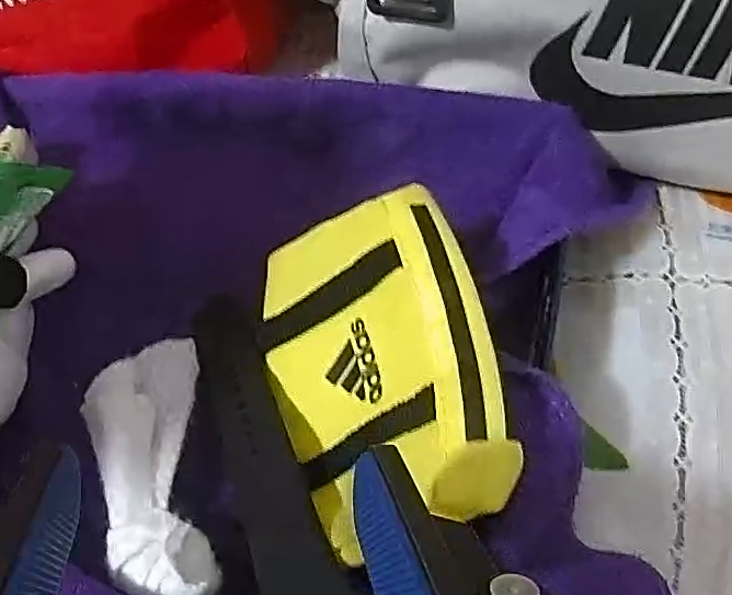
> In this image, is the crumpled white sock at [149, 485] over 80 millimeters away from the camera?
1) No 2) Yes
2
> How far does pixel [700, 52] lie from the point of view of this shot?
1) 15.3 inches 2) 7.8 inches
2
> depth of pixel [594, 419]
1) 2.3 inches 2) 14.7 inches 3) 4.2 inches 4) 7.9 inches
4
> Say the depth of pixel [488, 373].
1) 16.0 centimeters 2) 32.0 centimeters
1
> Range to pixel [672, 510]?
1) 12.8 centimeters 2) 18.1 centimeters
2
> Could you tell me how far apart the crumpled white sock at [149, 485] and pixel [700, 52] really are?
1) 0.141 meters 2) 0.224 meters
2
